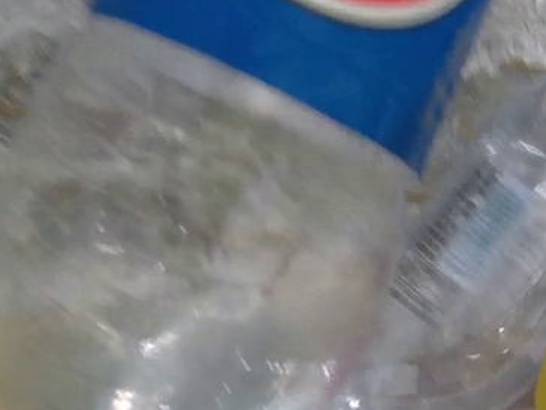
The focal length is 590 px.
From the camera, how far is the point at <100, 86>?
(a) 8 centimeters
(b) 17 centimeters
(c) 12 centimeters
c
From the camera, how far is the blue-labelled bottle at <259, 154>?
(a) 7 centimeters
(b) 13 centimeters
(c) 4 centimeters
b
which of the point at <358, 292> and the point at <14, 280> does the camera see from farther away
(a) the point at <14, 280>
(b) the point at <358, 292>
b
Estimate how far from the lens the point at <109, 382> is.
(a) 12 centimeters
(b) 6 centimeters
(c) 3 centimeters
a
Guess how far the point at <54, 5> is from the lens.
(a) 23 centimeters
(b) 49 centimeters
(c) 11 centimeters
c
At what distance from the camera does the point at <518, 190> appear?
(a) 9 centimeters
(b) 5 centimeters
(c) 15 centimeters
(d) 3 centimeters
c
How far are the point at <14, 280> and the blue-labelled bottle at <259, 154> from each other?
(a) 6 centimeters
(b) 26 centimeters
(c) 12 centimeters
a
